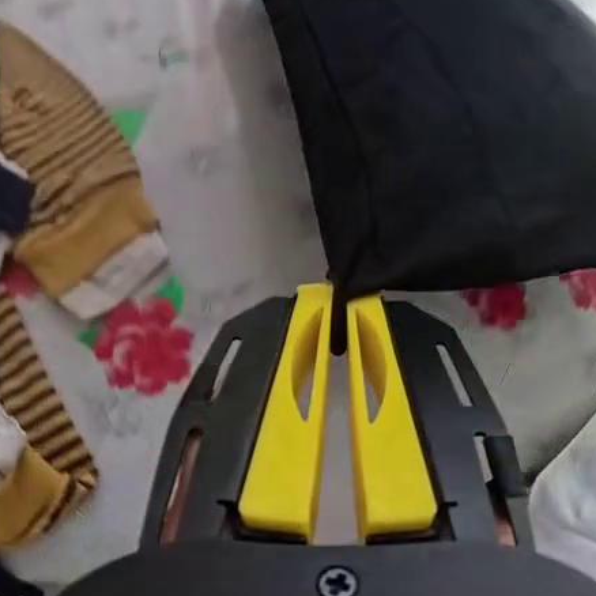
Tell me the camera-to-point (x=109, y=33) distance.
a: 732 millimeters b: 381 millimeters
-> b: 381 millimeters
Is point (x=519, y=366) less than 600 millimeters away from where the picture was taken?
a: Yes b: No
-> a: Yes
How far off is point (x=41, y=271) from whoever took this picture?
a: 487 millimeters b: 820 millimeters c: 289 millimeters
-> c: 289 millimeters
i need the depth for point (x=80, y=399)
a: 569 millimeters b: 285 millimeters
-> b: 285 millimeters
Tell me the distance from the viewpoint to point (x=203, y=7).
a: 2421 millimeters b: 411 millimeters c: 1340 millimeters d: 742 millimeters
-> b: 411 millimeters
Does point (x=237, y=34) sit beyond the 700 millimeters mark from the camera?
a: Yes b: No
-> b: No
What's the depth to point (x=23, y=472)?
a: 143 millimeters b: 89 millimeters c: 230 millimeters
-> c: 230 millimeters
